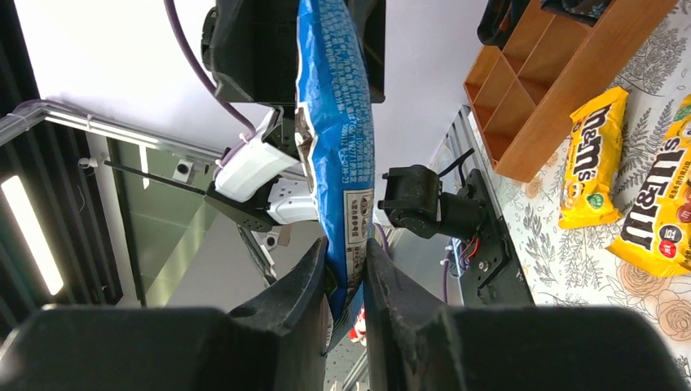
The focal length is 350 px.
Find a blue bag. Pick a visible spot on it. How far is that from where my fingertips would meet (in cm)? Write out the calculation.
Where the fingertips would meet: at (346, 243), depth: about 14.9 cm
Blue bag: at (334, 129), depth: about 11.0 cm
Forward = object depth - fingertip depth = 11.0 - 14.9 = -3.9 cm
Right of the fingertips: about -0.4 cm
Down from the fingertips: about -4.0 cm
Straight-line distance = sqrt(forward^2 + right^2 + down^2) = sqrt((-3.9)^2 + (-0.4)^2 + (-4.0)^2) = 5.6 cm
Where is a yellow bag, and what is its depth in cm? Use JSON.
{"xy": [586, 205], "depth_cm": 30.9}
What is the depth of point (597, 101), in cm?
33.5
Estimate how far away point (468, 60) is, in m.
0.678
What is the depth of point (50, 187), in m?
2.522
